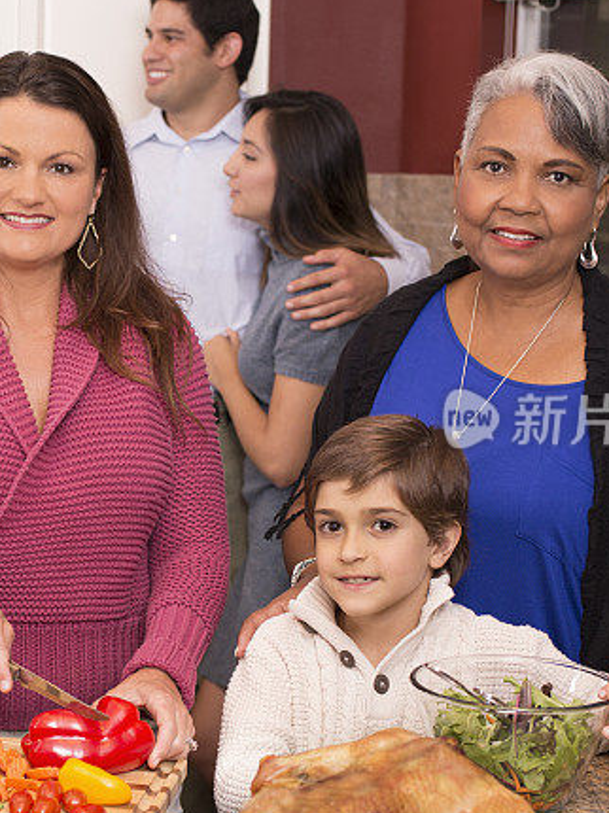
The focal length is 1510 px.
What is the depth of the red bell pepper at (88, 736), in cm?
132.8
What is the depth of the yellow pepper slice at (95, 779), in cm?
125.7
